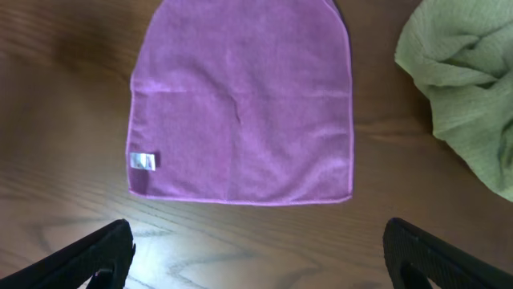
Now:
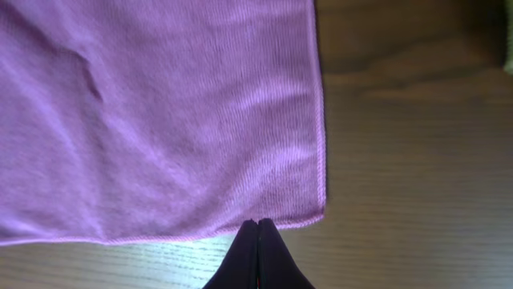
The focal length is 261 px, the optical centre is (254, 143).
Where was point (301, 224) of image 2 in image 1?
[339, 201]
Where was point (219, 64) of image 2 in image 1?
[305, 114]
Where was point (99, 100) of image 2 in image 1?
[239, 122]
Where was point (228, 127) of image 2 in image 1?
[306, 145]
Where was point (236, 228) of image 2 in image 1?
[302, 201]
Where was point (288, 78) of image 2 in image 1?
[338, 125]
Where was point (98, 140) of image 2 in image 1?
[233, 143]
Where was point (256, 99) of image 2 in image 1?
[322, 133]
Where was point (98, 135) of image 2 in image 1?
[233, 140]
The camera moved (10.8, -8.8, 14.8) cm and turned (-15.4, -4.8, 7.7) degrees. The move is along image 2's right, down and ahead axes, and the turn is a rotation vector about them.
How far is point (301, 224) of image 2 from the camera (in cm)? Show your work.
Same point in image 1: (339, 201)
Lens distortion: small
Without the rotation = (339, 201) rotated by (15.4, 4.8, -7.7) degrees = (365, 117)
Parallax in y = 117 - 224 = -107 px
Pixels from centre = 117 - 143 = -26 px
Depth = (focal length * move down - pixels from centre * move ahead) / parallax = (261 * (-8.8) - (-26) * 14.8) / (-107) = (-2296.8 - (-384.8)) / (-107) = -1912 / (-107) = 17.9 cm
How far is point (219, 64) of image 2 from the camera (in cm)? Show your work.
Same point in image 1: (305, 114)
Lens distortion: small
Without the rotation = (305, 114) rotated by (15.4, 4.8, -7.7) degrees = (323, 29)
Parallax in x = 323 - 219 = 104 px
Pixels from centre = 323 - 254 = 69 px
Depth = (focal length * move right - pixels from centre * move ahead) / parallax = (261 * 10.8 - 69 * 14.8) / 104 = (2818.8 - 1021.2) / 104 = 1797.6 / 104 = 17.3 cm
